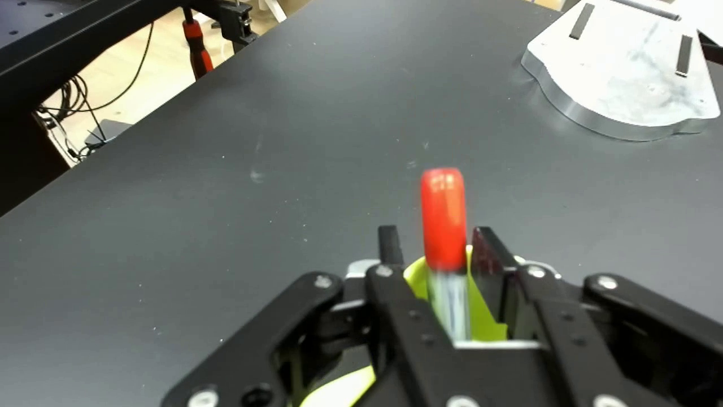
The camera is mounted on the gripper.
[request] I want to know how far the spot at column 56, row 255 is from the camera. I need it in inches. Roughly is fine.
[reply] 11 in
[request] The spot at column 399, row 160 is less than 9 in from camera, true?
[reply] No
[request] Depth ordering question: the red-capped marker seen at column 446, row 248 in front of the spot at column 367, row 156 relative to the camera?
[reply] Yes
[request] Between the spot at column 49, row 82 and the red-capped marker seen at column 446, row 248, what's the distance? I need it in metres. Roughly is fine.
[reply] 0.36 m
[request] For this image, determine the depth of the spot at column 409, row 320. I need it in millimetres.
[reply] 95 mm
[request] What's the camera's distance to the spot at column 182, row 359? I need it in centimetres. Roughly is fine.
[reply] 24 cm
